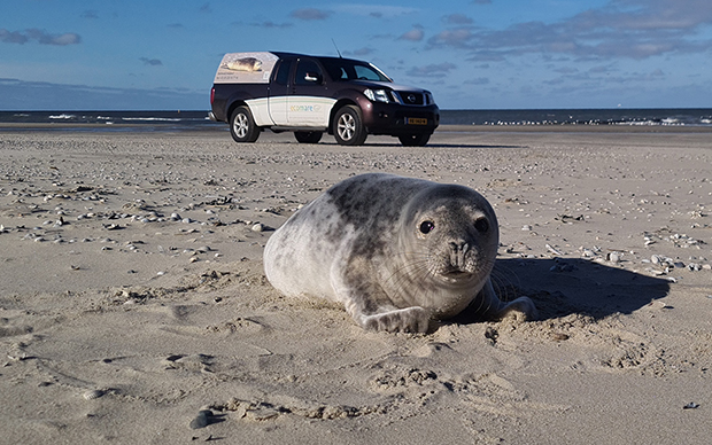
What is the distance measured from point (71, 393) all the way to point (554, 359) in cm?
193

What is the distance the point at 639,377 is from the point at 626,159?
1206cm

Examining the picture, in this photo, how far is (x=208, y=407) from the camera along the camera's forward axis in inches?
102

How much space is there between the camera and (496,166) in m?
12.4

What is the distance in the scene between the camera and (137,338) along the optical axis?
3.38 metres

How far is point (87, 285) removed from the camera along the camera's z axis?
433 centimetres

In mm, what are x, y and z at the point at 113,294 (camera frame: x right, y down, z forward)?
(-1335, 394, 4129)

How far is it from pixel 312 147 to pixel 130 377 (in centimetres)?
1362

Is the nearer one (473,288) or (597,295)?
(473,288)

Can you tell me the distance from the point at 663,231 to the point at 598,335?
3093 mm

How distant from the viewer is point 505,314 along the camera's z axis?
382 centimetres

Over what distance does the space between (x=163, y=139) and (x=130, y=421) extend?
19119 millimetres

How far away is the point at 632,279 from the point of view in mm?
4739

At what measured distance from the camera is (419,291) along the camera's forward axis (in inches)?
145

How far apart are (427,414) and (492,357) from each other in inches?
29.7

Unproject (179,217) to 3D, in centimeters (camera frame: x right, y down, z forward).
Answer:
(-152, -4, 648)

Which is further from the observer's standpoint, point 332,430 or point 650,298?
point 650,298

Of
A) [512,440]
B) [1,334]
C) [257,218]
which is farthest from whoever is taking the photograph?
[257,218]

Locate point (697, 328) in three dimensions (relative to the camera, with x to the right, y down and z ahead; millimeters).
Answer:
(1630, 505, 3729)

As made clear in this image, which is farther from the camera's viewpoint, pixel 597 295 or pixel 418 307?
pixel 597 295

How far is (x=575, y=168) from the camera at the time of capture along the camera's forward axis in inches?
487

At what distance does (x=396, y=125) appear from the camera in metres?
16.3

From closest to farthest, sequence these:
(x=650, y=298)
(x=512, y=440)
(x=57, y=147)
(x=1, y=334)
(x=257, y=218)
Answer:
1. (x=512, y=440)
2. (x=1, y=334)
3. (x=650, y=298)
4. (x=257, y=218)
5. (x=57, y=147)
